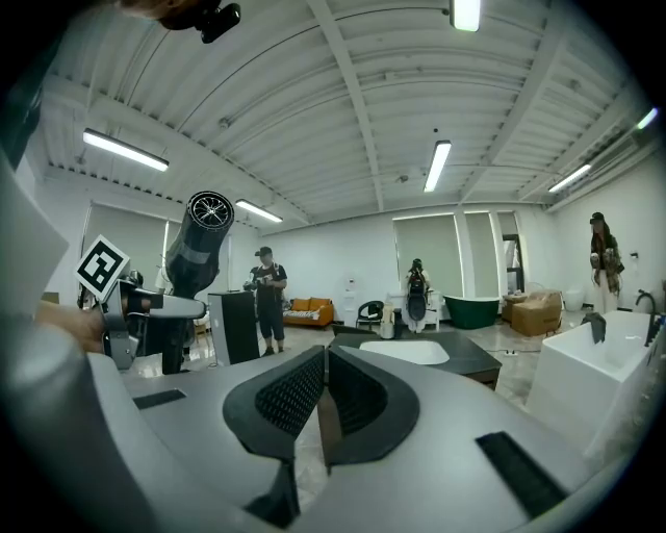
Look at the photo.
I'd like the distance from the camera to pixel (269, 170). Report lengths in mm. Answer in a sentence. Measured from the camera, pixel (269, 170) is 2066 mm away.
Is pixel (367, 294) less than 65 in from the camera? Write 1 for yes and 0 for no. 0
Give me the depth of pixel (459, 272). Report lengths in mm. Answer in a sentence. The range from the camera to pixel (459, 272) is 2981 mm.
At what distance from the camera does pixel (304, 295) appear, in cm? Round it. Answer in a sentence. The distance between the lens and pixel (304, 295) is 396 cm.
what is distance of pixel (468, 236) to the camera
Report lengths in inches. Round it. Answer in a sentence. Measured from the camera, pixel (468, 236) is 112 in away.
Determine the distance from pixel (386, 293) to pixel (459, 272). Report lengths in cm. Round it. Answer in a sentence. In the real scene, pixel (386, 293) and pixel (459, 272) are separated by 177 cm, point to point.
